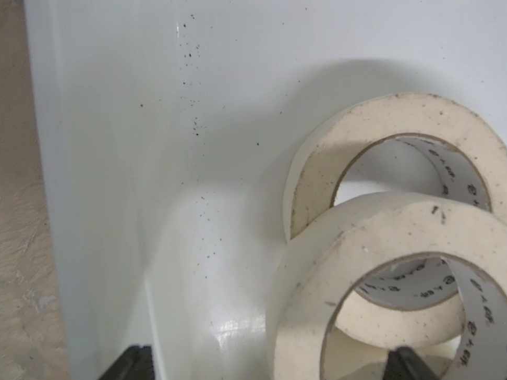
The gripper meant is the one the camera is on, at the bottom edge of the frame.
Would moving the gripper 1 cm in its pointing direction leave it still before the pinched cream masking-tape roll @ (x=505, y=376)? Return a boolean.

true

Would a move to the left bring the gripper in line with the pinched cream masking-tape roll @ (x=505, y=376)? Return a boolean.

false

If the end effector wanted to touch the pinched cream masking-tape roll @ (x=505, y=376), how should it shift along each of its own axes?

right: 9.3 cm; down: 4.6 cm; forward: 2.8 cm

